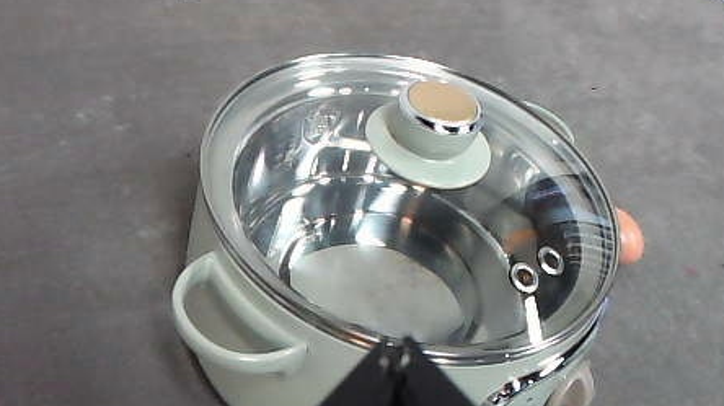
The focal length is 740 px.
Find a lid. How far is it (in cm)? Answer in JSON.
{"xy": [380, 207], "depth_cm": 52.7}
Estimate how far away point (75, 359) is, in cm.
43.7
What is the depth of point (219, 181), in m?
0.380
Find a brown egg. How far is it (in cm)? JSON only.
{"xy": [635, 248], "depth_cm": 59.2}
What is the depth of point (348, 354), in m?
0.327
